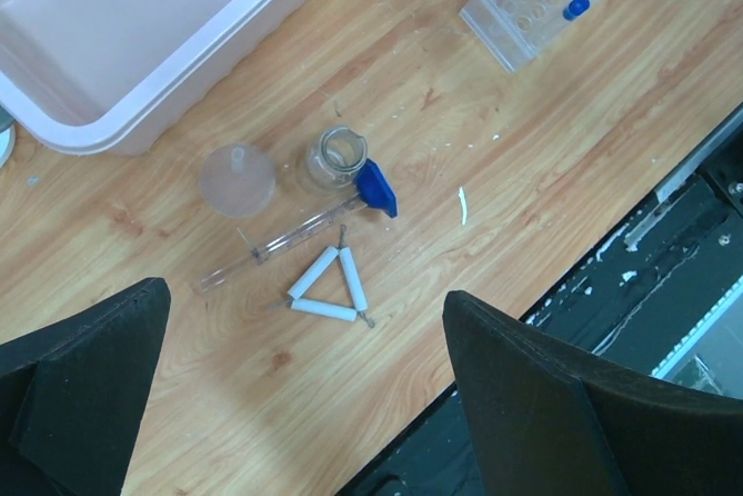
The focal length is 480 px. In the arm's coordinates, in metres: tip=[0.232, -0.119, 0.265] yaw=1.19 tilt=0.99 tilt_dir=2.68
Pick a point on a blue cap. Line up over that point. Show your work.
Blue cap: pixel (378, 195)
Where the gripper would land: (271, 288)
Error right in the image ≈ 0.079 m
Error up in the image ≈ 0.074 m
Image right, in the arm's axes = (cos(yaw), sin(yaw)) = (cos(1.19), sin(1.19)) = (0.372, 0.928)
Image up, in the arm's axes = (-sin(yaw), cos(yaw)) = (-0.928, 0.372)
Move = error right * image right + error up * image up = 0.079 * (0.372, 0.928) + 0.074 * (-0.928, 0.372) = (-0.039, 0.101) m
Goal = tip + move = (0.232, -0.119) + (-0.039, 0.101) = (0.193, -0.018) m
Length of the move = sqrt((-0.039)^2 + 0.101^2) = 0.108 m
Lined up already (within 0.02 m)? 0.108 >= 0.02, so no
